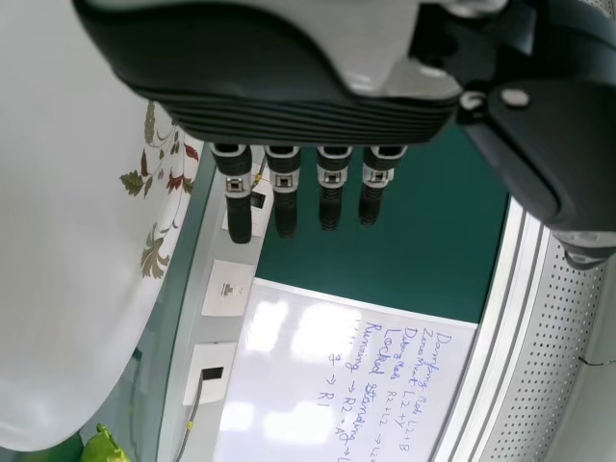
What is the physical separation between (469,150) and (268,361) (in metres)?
0.57

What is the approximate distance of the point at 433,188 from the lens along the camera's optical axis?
0.71 metres

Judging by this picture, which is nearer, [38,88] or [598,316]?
[38,88]

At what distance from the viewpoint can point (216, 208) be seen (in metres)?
0.53

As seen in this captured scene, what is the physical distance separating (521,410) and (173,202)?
92.3cm

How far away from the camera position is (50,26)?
9.6cm

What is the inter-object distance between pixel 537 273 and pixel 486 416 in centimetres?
33.8

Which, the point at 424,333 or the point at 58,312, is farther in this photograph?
the point at 424,333

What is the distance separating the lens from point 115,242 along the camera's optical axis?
0.658ft

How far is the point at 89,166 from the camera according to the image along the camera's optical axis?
15.1 centimetres

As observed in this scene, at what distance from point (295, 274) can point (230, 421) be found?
0.29 m

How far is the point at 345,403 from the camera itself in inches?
25.93

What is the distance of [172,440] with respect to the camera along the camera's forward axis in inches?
19.47

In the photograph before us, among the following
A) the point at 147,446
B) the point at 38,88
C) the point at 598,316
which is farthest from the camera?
the point at 598,316

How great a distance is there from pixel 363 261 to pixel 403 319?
139 mm

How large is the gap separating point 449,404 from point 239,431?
43.0cm

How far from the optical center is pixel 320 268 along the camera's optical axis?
659mm

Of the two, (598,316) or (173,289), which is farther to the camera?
(598,316)

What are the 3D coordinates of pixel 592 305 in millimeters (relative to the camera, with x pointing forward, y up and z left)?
(839, -231, -742)

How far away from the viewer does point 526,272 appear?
74.5cm

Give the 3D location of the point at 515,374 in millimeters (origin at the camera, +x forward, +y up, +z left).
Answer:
(773, -366, -468)

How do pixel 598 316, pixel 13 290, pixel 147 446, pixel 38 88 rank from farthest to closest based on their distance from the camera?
pixel 598 316, pixel 147 446, pixel 13 290, pixel 38 88

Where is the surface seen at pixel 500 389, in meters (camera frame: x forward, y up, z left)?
(0.727, -0.376, -0.408)
